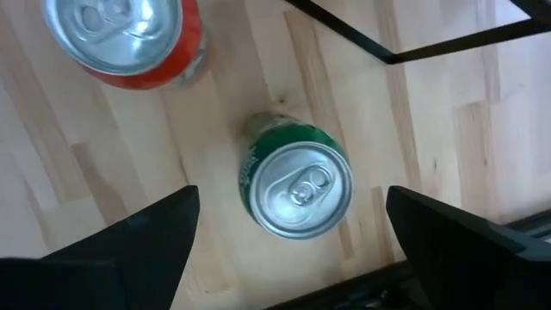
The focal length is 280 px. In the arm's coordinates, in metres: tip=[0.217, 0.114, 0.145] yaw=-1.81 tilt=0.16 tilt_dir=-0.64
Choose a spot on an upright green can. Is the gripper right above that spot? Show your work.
Upright green can: at (296, 187)
Spot straight below the gripper: (290, 174)
Gap right in the picture ≈ 0.003 m
Gap up in the picture ≈ -0.007 m
Picture right, in the arm's axes = (cos(yaw), sin(yaw)) = (cos(-1.81), sin(-1.81)) = (-0.237, -0.972)
Picture up, in the arm's axes = (-sin(yaw), cos(yaw)) = (0.972, -0.237)
Move = gap right * picture right + gap up * picture up = 0.003 * (-0.237, -0.972) + (-0.007) * (0.972, -0.237) = (-0.008, -0.001) m
New position = tip + move = (0.217, 0.114) + (-0.008, -0.001) = (0.209, 0.113) m
Length of the move = sqrt((-0.008)^2 + (-0.001)^2) = 0.008 m
Lined up (within 0.02 m)? 0.008 < 0.02, so yes
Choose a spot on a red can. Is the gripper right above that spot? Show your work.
Red can: at (129, 39)
Spot straight below the gripper: (290, 174)
Gap right in the picture ≈ -0.072 m
Gap up in the picture ≈ 0.064 m
Picture right, in the arm's axes = (cos(yaw), sin(yaw)) = (cos(-1.81), sin(-1.81)) = (-0.237, -0.972)
Picture up, in the arm's axes = (-sin(yaw), cos(yaw)) = (0.972, -0.237)
Move = gap right * picture right + gap up * picture up = -0.072 * (-0.237, -0.972) + 0.064 * (0.972, -0.237) = (0.079, 0.055) m
New position = tip + move = (0.217, 0.114) + (0.079, 0.055) = (0.296, 0.169) m
Length of the move = sqrt(0.079^2 + 0.055^2) = 0.096 m
Lined up (within 0.02 m)? 0.096 >= 0.02, so no
